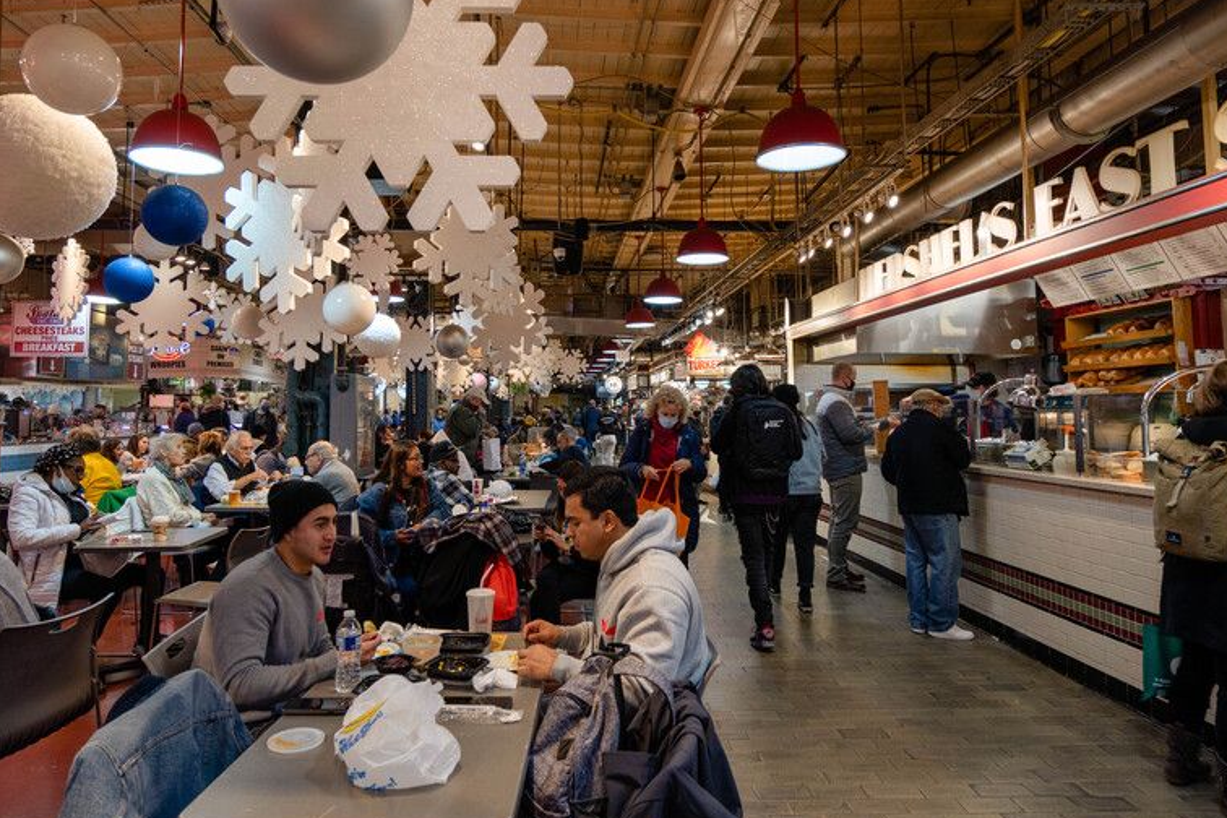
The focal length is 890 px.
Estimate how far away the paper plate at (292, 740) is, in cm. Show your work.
Opposite edges: (266, 745), (325, 735)
Actual size: about 15.6 cm
Apparent size = sqrt((325 - 266)^2 + (745 - 735)^2) = 60 px
Distance from the camera = focal length * actual size / apparent size = 890 * 15.6 / 60 = 231.4 cm
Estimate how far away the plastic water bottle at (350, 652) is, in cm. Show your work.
Opposite edges: (349, 609), (348, 694)
Actual size: about 27.1 cm
Apparent size = sqrt((349 - 348)^2 + (694 - 609)^2) = 85 px
Distance from the camera = focal length * actual size / apparent size = 890 * 27.1 / 85 = 283.8 cm
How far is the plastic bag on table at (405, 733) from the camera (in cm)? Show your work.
Opposite edges: (334, 745), (459, 745)
Actual size: about 29.4 cm
Apparent size = 459 - 334 = 125 px
Distance from the camera = focal length * actual size / apparent size = 890 * 29.4 / 125 = 209.3 cm
